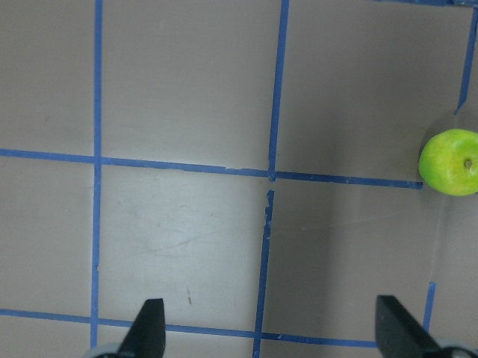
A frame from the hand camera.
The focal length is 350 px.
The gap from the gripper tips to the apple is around 35 centimeters.
